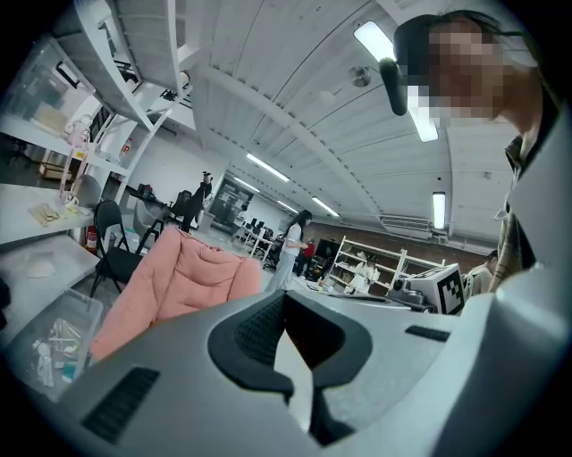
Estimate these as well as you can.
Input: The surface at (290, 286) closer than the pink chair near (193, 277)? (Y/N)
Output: N
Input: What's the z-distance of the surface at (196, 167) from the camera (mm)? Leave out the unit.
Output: 3734
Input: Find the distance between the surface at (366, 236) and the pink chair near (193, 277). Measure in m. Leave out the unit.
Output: 4.87
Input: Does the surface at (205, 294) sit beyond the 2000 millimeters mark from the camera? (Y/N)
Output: N
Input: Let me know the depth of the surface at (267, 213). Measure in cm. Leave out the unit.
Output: 508
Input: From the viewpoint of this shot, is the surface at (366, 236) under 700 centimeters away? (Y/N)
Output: Y
